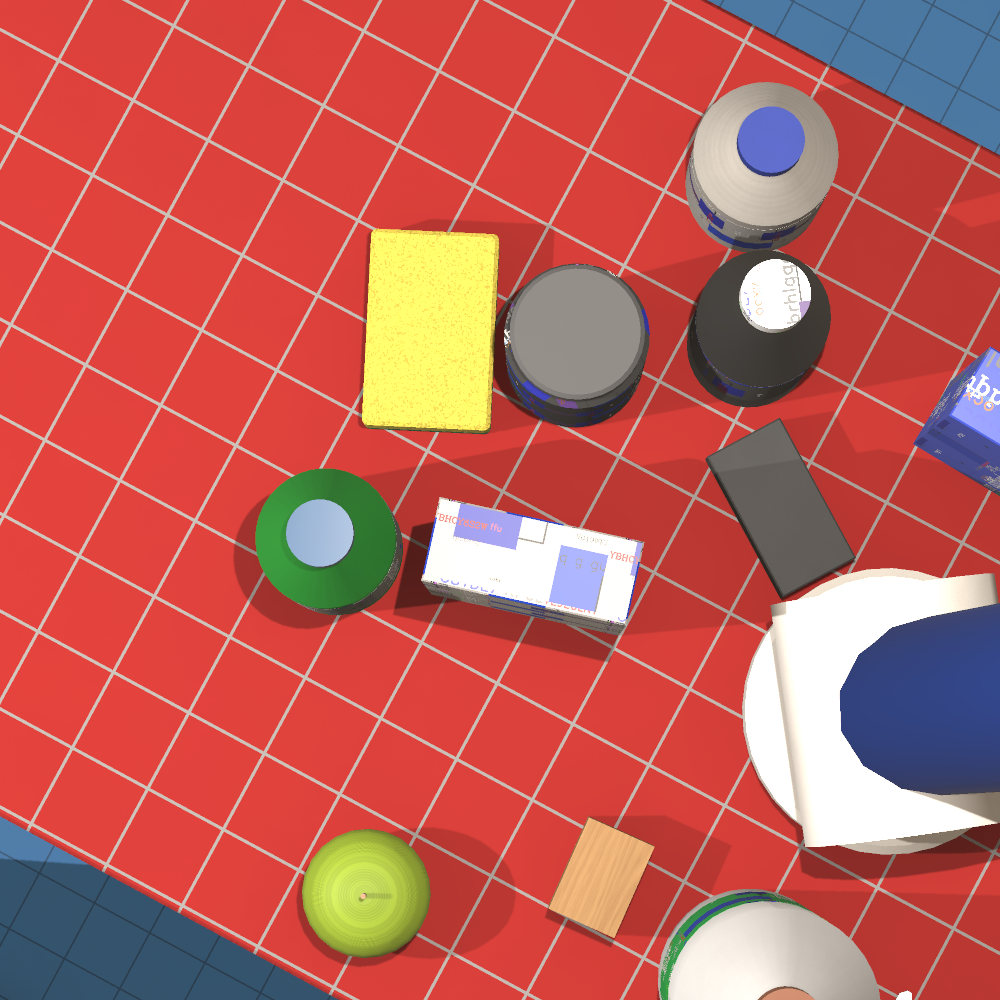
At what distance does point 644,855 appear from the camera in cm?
195.3

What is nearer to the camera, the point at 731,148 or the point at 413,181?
the point at 731,148

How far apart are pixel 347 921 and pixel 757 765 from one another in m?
0.207

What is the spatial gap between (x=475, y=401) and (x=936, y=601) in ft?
0.844

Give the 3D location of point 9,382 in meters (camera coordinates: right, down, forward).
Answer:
(-0.237, -0.057, 2.004)

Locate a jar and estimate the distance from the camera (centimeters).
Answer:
[576,344], 186.1 centimeters

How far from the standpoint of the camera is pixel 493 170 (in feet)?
6.585

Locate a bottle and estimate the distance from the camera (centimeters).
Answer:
[329, 542], 184.2 centimeters

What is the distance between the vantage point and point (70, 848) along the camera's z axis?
6.530ft

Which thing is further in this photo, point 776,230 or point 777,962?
point 776,230

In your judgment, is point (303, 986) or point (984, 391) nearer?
point (984, 391)

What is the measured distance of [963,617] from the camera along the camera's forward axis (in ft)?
5.715

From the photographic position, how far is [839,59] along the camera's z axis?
2.962m

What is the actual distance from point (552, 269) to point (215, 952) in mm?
1168

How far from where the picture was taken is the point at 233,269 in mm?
2006

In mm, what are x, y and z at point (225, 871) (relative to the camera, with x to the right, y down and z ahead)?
(-132, 178, 1989)

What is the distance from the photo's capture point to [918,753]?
1.766 metres

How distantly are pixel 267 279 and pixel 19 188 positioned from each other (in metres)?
0.128

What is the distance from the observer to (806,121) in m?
1.884
